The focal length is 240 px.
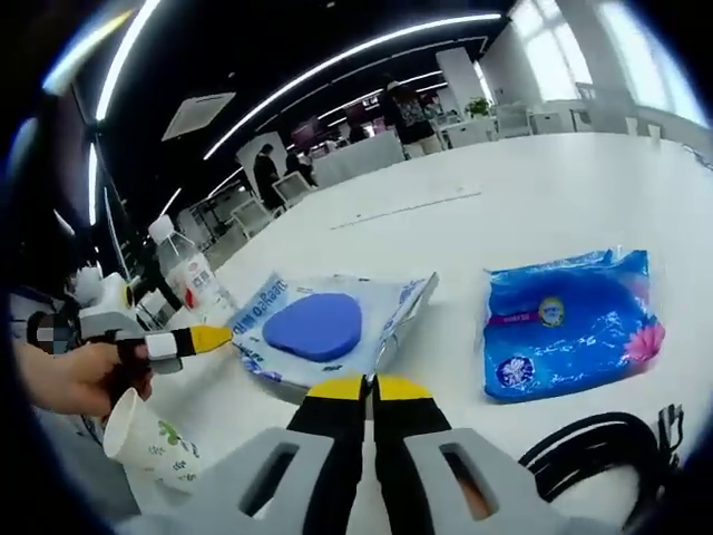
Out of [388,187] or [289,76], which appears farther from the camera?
[289,76]

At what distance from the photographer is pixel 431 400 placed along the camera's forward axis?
79mm

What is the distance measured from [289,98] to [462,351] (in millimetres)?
5594

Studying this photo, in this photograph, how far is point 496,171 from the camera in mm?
397

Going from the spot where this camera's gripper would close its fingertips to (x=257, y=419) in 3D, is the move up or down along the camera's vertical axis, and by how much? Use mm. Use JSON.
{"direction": "down", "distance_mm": 61}

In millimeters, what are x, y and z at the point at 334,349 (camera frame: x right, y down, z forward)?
(-22, 52, 150)

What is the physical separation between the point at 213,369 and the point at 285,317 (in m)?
0.131

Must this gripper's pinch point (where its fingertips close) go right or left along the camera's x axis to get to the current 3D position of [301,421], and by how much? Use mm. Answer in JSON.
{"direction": "left", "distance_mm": 33}

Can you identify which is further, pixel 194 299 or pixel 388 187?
pixel 388 187

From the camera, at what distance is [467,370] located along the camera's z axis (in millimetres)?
124

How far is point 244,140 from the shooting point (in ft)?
14.083

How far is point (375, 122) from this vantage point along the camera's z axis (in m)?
2.806

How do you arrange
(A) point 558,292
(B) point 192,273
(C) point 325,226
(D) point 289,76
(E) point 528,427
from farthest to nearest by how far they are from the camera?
(D) point 289,76 > (C) point 325,226 > (B) point 192,273 > (A) point 558,292 > (E) point 528,427

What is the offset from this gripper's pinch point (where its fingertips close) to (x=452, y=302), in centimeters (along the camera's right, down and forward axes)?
(5.6, -3.1, 4.8)

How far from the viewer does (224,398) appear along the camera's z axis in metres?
0.174

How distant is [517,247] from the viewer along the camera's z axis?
0.632 ft

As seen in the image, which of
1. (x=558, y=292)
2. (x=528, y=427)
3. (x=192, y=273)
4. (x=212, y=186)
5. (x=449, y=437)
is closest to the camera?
(x=449, y=437)

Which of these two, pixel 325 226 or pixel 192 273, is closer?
pixel 192 273

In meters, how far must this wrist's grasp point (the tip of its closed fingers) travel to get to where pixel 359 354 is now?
0.024

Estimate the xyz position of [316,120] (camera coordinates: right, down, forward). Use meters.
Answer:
(-0.749, -2.254, 2.937)

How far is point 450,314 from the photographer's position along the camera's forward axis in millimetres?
167

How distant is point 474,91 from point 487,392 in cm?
577.4

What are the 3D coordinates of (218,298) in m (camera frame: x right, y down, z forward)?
(-0.179, 0.032, 0.242)

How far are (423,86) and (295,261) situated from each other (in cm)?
560.7

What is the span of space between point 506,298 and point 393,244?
0.655 feet

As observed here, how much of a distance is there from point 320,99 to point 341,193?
517.3 cm

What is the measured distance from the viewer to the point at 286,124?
14.732 ft
